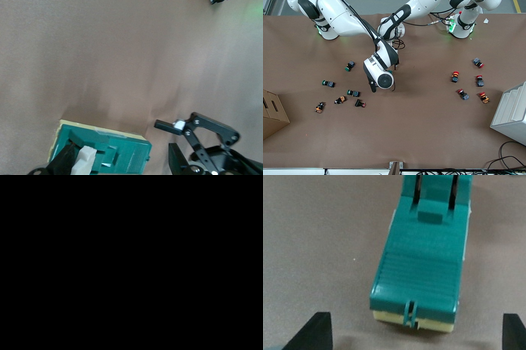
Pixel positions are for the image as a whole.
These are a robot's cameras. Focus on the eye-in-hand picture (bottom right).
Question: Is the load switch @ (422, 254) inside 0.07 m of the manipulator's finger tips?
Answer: yep

